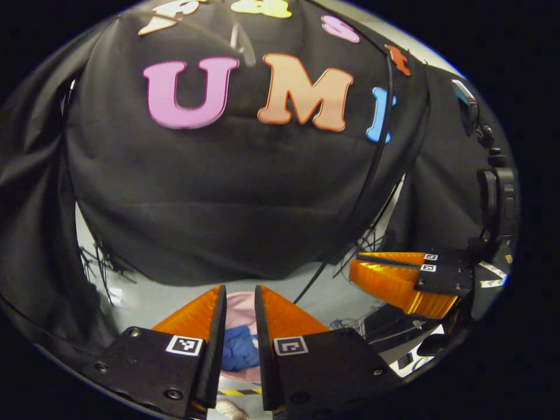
**Question:** Distance of pixel (143, 316) from the lens?
**Answer:** Roughly 66.9 cm.

**Question:** hey which is further back, pixel (310, 328) or the point near (150, 304)
**Answer:** The point near (150, 304) is more distant.

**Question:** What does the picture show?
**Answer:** A fisheye view shows orange gripper fingers over a pink item with blue cloth, another orange gripper at the right, and colorful letters on a black fabric backdrop.

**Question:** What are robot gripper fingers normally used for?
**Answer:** Grasping and holding objects

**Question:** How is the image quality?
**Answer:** The image is fairly clear, with strong fisheye distortion and dark corners.

